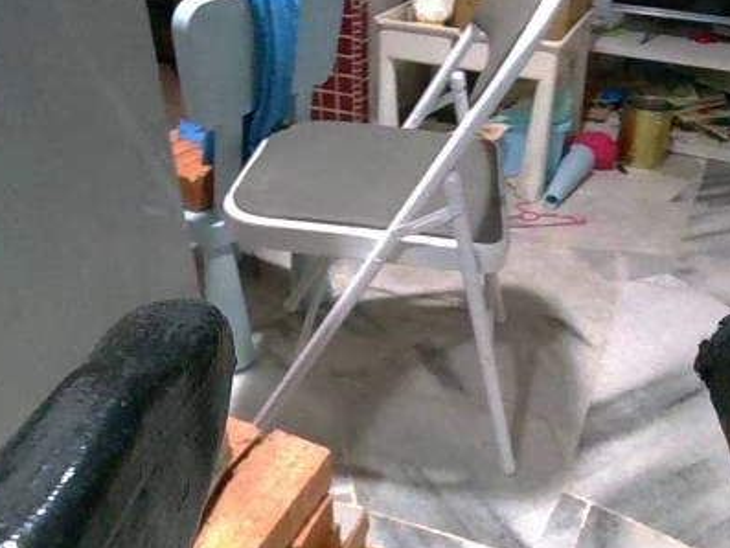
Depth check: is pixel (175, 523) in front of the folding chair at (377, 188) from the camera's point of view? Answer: Yes.
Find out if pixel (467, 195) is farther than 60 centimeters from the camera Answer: Yes.
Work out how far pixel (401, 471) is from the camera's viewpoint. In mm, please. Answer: 1120 millimeters.
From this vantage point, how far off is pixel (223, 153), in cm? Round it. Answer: 114 centimeters.
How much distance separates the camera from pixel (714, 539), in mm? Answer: 1002 millimeters.
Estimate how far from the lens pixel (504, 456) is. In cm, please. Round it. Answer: 109 centimeters.
